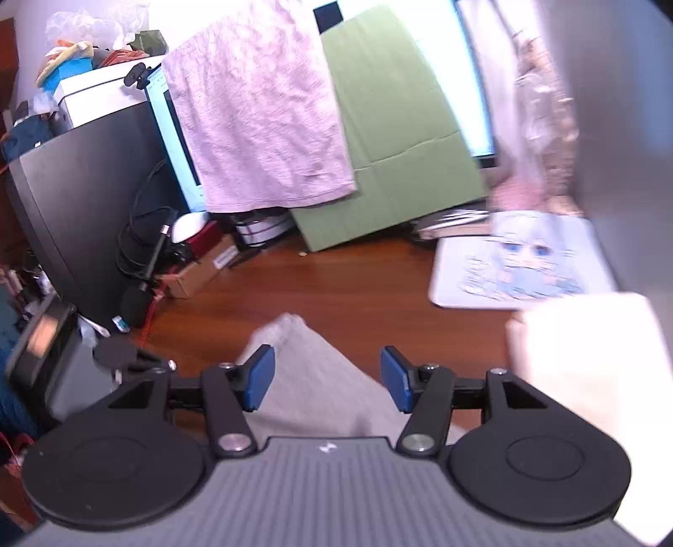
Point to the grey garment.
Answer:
[319, 378]

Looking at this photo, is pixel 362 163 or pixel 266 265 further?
pixel 266 265

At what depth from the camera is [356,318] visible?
0.36 meters

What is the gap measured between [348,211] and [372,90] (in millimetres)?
188

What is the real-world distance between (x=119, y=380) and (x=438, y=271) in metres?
0.36

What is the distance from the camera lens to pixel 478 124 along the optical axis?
362 mm

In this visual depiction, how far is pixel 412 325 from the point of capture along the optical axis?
1.043 feet

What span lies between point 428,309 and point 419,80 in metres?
0.29

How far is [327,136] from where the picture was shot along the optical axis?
417 millimetres

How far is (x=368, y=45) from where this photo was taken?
33.7 centimetres

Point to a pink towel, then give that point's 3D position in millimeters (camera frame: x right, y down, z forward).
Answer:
[260,105], at (-106, -270, 434)

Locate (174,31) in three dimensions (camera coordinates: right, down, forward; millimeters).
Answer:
(-383, -615, 530)

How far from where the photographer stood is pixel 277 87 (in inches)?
16.07

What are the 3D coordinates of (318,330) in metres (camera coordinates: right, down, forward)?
(-0.011, 0.060, 0.362)

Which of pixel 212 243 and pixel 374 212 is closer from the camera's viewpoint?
pixel 374 212

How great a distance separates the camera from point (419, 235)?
402mm

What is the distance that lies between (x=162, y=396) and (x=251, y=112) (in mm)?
484

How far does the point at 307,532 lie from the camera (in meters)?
0.04
